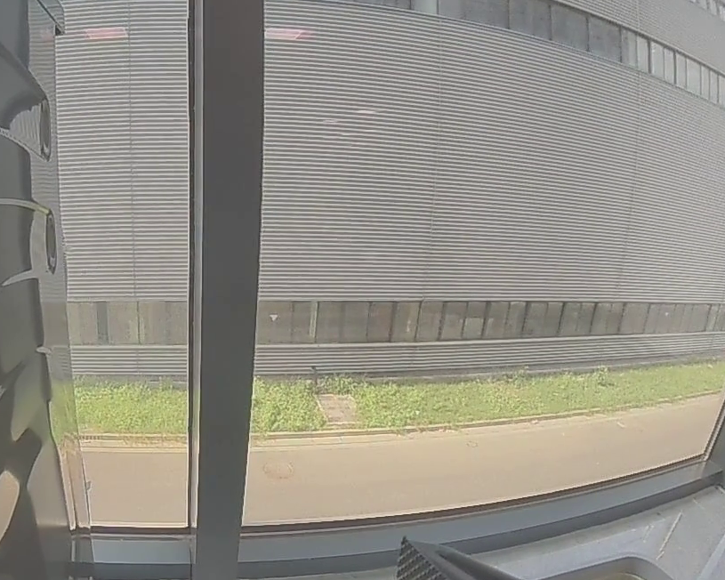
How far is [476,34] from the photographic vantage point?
0.819m

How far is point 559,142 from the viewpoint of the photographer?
93.5cm

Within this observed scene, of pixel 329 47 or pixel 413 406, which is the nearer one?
pixel 329 47

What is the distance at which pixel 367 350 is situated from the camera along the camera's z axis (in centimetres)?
87.7

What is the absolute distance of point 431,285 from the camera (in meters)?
0.887

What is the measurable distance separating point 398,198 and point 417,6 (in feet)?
1.080

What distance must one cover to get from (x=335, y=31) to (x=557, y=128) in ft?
1.556

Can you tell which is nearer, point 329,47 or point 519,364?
point 329,47

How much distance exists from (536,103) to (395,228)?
1.254 ft

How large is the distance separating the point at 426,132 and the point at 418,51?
140 millimetres

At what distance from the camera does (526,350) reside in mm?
1035

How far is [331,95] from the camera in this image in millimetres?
728

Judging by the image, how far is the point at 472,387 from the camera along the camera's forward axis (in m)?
0.997

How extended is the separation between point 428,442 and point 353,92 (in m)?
0.687

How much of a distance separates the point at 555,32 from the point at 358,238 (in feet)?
1.903

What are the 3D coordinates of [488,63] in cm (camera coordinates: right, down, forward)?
(25.0, -40.1, 84.1)

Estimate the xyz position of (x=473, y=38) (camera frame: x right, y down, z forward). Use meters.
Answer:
(0.223, -0.439, 0.818)

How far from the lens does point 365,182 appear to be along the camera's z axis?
79.5 cm

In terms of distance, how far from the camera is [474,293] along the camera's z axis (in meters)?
0.940

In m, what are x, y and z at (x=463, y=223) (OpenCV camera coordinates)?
(0.188, -0.120, 0.894)
